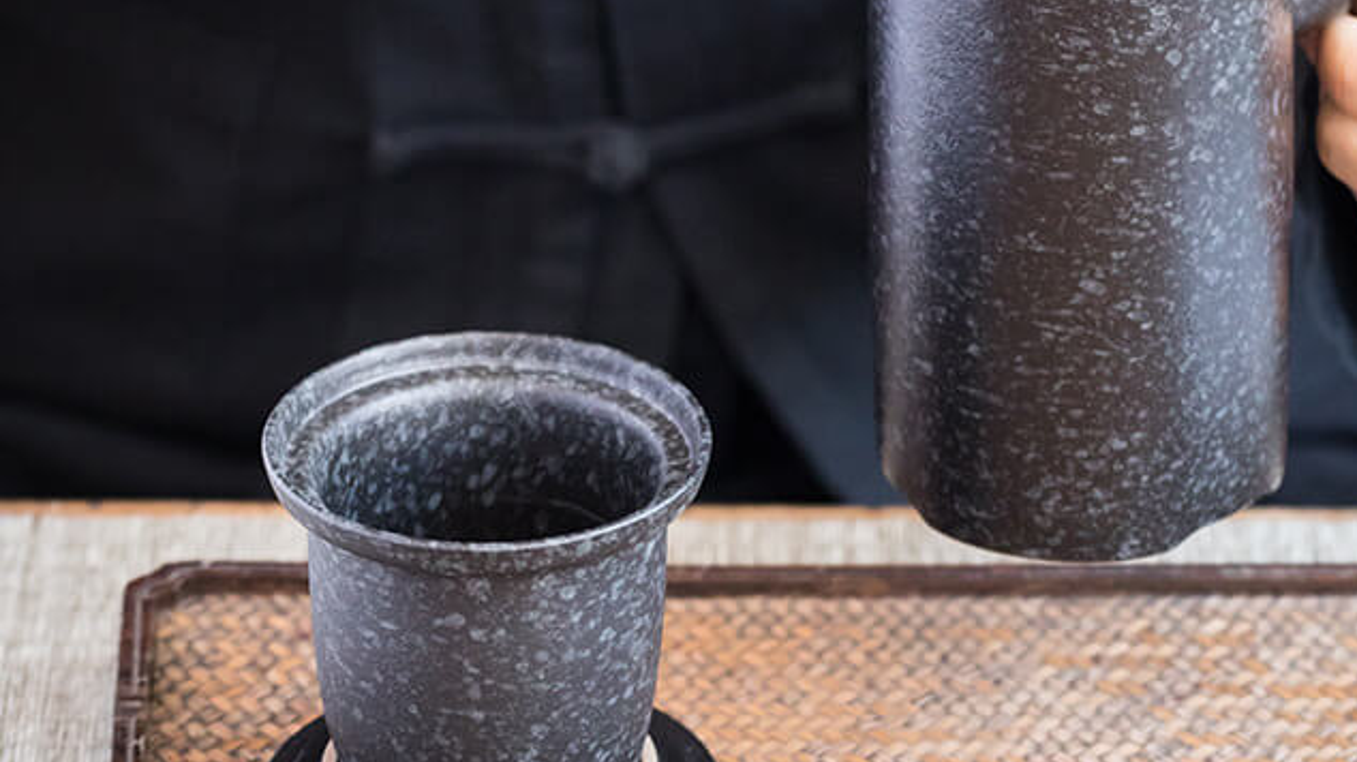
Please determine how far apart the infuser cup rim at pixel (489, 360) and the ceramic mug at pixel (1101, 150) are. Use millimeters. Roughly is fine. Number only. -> 131
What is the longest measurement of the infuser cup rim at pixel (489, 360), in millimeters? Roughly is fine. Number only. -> 85
